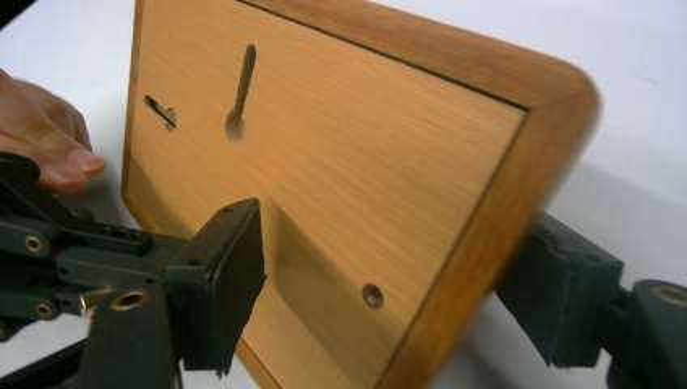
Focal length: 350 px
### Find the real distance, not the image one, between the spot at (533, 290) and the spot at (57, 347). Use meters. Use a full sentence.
The spot at (57, 347) lies at a distance from the spot at (533, 290) of about 0.220 m.

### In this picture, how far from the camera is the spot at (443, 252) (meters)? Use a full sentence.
The z-distance from the camera to the spot at (443, 252) is 0.078 m.

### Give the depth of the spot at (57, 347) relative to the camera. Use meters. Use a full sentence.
In this image, the depth of the spot at (57, 347) is roughly 0.178 m.

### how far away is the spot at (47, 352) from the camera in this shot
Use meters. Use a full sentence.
Measured from the camera, the spot at (47, 352) is 0.178 m away.

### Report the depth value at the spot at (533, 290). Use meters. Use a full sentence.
Relative to the camera, the spot at (533, 290) sits at a depth of 0.073 m.

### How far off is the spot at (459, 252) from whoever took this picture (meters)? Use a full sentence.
Along the camera's viewing axis, the spot at (459, 252) is 0.076 m out.

